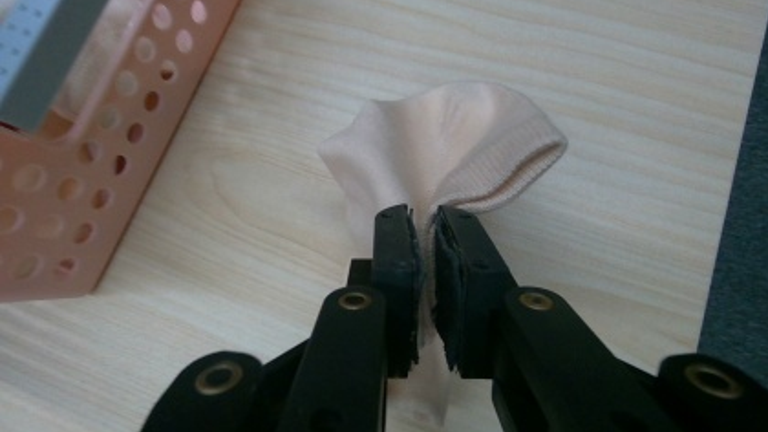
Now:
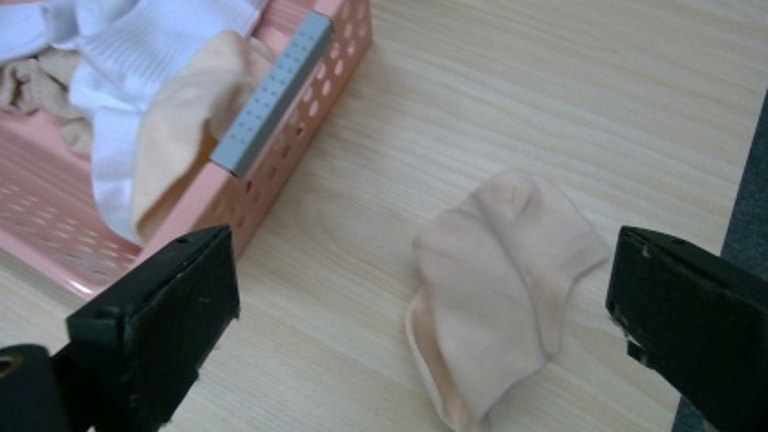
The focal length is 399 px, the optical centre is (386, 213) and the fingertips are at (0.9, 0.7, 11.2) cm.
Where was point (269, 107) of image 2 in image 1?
[43, 15]
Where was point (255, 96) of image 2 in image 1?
[18, 0]
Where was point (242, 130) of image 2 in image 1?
[3, 55]
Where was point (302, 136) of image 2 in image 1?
[175, 80]
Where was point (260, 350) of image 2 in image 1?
[151, 359]
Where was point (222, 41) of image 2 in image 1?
out of view
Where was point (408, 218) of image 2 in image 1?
[324, 171]
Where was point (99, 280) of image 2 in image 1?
out of view
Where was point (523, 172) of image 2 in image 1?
[461, 82]
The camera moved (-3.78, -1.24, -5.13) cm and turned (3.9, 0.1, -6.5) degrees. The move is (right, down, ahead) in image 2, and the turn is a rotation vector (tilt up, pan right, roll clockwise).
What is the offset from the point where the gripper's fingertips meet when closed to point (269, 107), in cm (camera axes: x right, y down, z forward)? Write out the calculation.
Same point in image 1: (43, 15)
Lens distortion: small
Without the rotation = (43, 15) rotated by (-3.9, -0.1, 6.5) degrees = (76, 12)
Parallax in x = 76 − 269 = -193 px
Pixels from centre = 76 − 386 = -310 px
Depth = (focal length × move right − pixels from centre × move ahead) / parallax = (399 × (-3.78) − (-310) × (-5.13)) / (-193) = (-1508.22 − 1590.3) / (-193) = -3098.52 / (-193) = 16.1 cm
Right of the camera = (x − centre x) × depth / focal length = (269 − 386) × 16.1 / 399 = -4.7 cm
Down from the camera = (y − centre y) × depth / focal length = (107 − 213) × 16.1 / 399 = -4.3 cm
Offset = (right, down, depth) − fingertips = (-4.7, -4.3, 16.1) − (0.9, 0.7, 11.2) = (-5.6, -5.0, 4.9) cm
Would the fingertips close on that exact spot? no
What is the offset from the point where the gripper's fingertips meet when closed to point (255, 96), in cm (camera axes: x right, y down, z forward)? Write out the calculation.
Same point in image 1: (18, 0)
Lens distortion: small
Without the rotation = (18, 0) rotated by (-3.9, -0.1, 6.5) degrees = (54, -5)
Parallax in x = 54 − 255 = -201 px
Pixels from centre = 54 − 386 = -332 px
Depth = (focal length × move right − pixels from centre × move ahead) / parallax = (399 × (-3.78) − (-332) × (-5.13)) / (-201) = (-1508.22 − 1703.16) / (-201) = -3211.38 / (-201) = 16.0 cm
Right of the camera = (x − centre x) × depth / focal length = (255 − 386) × 16.0 / 399 = -5.3 cm
Down from the camera = (y − centre y) × depth / focal length = (96 − 213) × 16.0 / 399 = -4.7 cm
Offset = (right, down, depth) − fingertips = (-5.3, -4.7, 16.0) − (0.9, 0.7, 11.2) = (-6.2, -5.4, 4.8) cm
Would the fingertips close on that exact spot? no
